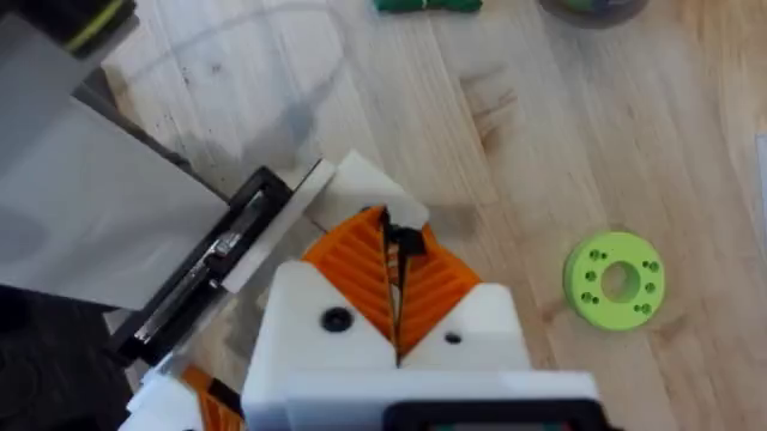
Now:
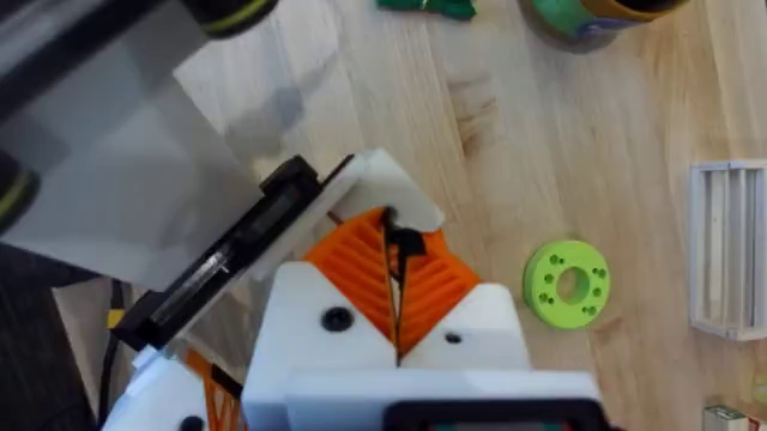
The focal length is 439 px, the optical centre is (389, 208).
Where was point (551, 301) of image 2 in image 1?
[596, 300]
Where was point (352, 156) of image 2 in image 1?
[320, 161]
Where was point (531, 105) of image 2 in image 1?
[554, 91]
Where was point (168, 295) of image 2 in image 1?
[149, 313]
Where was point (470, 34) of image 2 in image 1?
[480, 25]
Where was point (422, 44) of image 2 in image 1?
[429, 43]
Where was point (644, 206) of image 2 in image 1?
[701, 187]
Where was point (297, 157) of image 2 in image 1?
[263, 168]
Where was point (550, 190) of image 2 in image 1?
[586, 180]
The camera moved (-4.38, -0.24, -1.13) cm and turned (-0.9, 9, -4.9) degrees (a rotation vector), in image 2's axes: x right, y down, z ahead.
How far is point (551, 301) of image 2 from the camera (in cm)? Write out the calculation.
Match in image 1: (596, 300)
Lens distortion: small
Corrected for the turn = (596, 300) rotated by (0.9, -9, 4.9) degrees = (509, 301)
Parallax in x = 509 − 551 = -42 px
Pixels from centre = 509 − 389 = 120 px
Depth = (focal length × move right − pixels from centre × move ahead) / parallax = (439 × (-4.38) − 120 × (-1.13)) / (-42) = (-1922.82 − (-135.6)) / (-42) = -1787.22 / (-42) = 42.6 cm
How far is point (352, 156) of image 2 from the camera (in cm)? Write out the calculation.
Match in image 1: (320, 161)
Lens distortion: small
Corrected for the turn = (320, 161) rotated by (0.9, -9, 4.9) degrees = (252, 143)
Parallax in x = 252 − 352 = -100 px
Pixels from centre = 252 − 389 = -137 px
Depth = (focal length × move right − pixels from centre × move ahead) / parallax = (439 × (-4.38) − (-137) × (-1.13)) / (-100) = (-1922.82 − 154.81) / (-100) = -2077.63 / (-100) = 20.8 cm
